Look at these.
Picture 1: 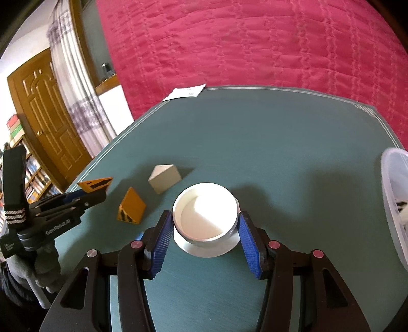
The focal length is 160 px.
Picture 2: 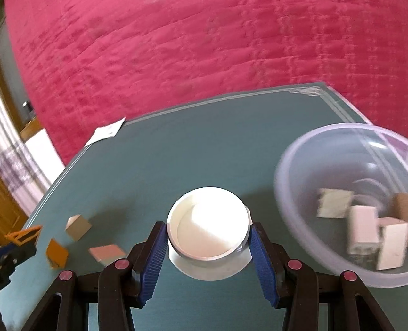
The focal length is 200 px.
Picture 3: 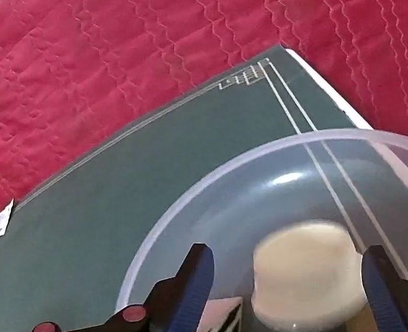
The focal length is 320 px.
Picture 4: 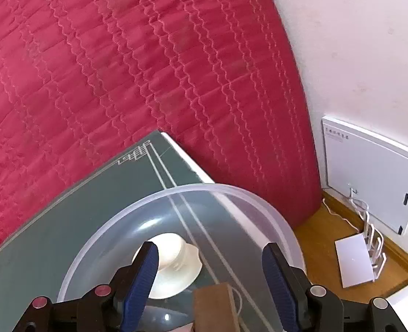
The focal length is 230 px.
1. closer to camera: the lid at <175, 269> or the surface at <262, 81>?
The lid at <175, 269>.
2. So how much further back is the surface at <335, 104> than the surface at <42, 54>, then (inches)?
9.3 inches.
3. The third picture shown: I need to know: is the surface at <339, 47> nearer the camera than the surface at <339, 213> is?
No.
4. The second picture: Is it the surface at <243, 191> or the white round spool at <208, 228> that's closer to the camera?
The white round spool at <208, 228>.
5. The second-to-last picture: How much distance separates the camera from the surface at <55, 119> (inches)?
23.3 inches.
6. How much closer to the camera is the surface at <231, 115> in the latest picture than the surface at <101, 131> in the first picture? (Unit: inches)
40.0 inches.
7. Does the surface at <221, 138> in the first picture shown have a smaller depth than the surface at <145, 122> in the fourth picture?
Yes.
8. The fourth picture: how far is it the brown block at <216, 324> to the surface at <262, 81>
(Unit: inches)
25.3 inches.
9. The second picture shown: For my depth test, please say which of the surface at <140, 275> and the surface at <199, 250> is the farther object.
The surface at <199, 250>.
